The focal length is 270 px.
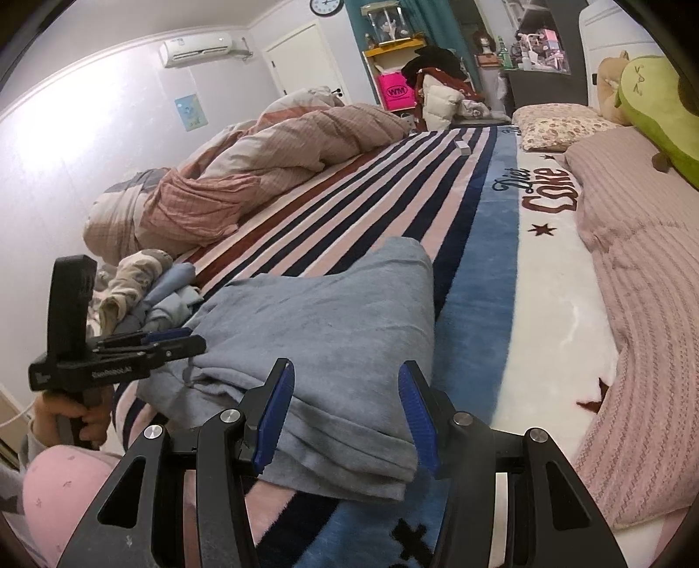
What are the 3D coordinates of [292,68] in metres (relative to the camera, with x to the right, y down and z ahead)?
(-0.677, -2.927, 2.476)

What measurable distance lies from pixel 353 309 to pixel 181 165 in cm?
93.9

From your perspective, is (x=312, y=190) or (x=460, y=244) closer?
(x=460, y=244)

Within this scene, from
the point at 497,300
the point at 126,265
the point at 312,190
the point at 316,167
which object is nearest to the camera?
the point at 497,300

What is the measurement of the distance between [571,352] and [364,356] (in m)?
0.16

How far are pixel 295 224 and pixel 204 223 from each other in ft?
0.86

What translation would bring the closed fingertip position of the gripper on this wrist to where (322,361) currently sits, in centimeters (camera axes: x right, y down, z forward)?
(-1.5, 0.4, 3.4)

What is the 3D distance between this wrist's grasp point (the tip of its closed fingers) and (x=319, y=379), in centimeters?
3.3

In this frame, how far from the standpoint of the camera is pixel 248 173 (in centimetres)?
72.2

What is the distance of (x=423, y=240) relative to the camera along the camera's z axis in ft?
1.11

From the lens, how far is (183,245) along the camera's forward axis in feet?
2.05

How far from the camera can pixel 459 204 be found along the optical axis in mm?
392

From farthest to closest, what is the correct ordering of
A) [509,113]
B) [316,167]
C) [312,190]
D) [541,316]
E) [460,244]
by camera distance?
[509,113]
[316,167]
[312,190]
[460,244]
[541,316]

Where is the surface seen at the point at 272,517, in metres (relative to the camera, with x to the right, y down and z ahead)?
(-0.048, 0.149, 0.130)

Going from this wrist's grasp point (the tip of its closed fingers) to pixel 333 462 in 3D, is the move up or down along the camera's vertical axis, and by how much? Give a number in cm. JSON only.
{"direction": "down", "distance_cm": 5.6}

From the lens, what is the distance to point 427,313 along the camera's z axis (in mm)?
185

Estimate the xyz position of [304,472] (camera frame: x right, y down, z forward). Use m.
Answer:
(-0.025, 0.111, 0.143)

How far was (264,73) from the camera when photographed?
254.6cm

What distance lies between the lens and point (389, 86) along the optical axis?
203.7 cm

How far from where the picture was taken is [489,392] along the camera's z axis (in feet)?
0.53

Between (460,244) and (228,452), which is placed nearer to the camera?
(228,452)

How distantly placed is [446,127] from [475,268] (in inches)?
67.45

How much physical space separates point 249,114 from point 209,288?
3.19m

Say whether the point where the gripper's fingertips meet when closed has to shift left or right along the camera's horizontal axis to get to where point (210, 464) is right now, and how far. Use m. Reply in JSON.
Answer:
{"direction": "left", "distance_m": 0.036}

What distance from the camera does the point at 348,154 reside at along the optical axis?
0.86 metres

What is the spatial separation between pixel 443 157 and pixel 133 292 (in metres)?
0.78

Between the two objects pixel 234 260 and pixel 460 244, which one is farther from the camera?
pixel 234 260
